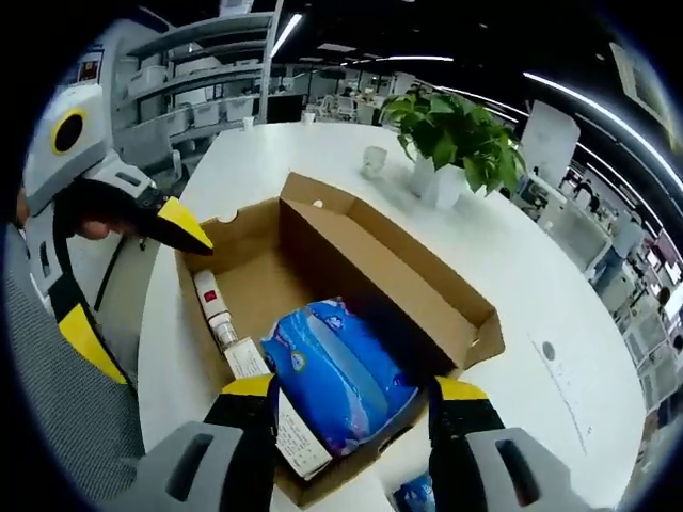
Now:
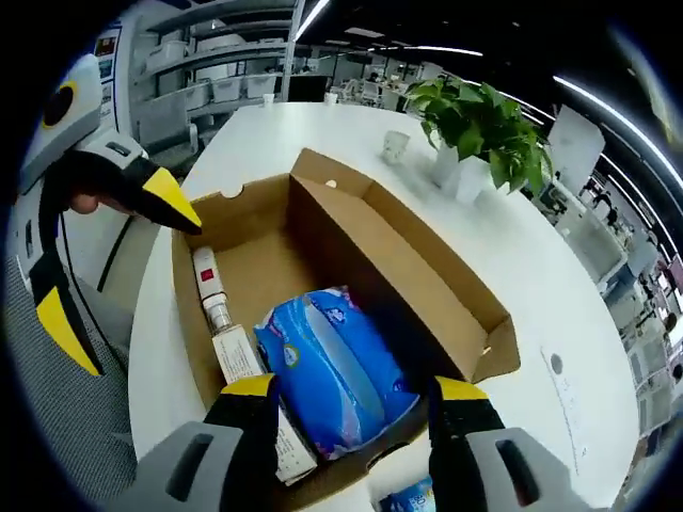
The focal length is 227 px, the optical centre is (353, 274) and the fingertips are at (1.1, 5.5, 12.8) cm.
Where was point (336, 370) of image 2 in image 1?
[341, 370]
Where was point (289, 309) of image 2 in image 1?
[293, 320]
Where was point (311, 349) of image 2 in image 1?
[316, 353]
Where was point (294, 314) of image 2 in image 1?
[297, 324]
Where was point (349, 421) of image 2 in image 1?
[357, 415]
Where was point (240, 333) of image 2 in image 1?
[250, 345]
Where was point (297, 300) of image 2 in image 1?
[299, 311]
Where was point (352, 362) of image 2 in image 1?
[355, 362]
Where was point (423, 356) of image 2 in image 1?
[418, 353]
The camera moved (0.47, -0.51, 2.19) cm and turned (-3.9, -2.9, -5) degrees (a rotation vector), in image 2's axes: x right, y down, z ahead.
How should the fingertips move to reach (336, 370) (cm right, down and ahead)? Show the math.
Match in image 1: (341, 370)
Lens distortion: small
Without the rotation = (341, 370) rotated by (3.9, 2.9, 5) degrees = (345, 351)
Parallax in y = 351 - 370 = -19 px
Pixels from centre = 351 - 274 = 77 px
Depth = (focal length × move down - pixels from centre × move ahead) / parallax = (227 × (-0.51) - 77 × 2.19) / (-19) = (-115.77 - 168.63) / (-19) = -284.4 / (-19) = 15.0 cm
Right of the camera ≈ -1.1 cm
Down from the camera ≈ 6.7 cm
Offset = (right, down, depth) - fingertips = (-1.1, 6.7, 15.0) - (1.1, 5.5, 12.8) = (-2.2, 1.2, 2.2) cm
Between the fingers? no
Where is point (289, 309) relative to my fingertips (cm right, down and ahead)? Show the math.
Match in image 1: (293, 320)
Lens distortion: too large to triangulate
Depth by eye ≈ 17.6 cm
Right of the camera ≈ -5.1 cm
Down from the camera ≈ 2.8 cm
Offset = (right, down, depth) - fingertips = (-5.1, 2.8, 17.6) - (1.1, 5.5, 12.8) = (-6.2, -2.7, 4.8) cm
Between the fingers? no
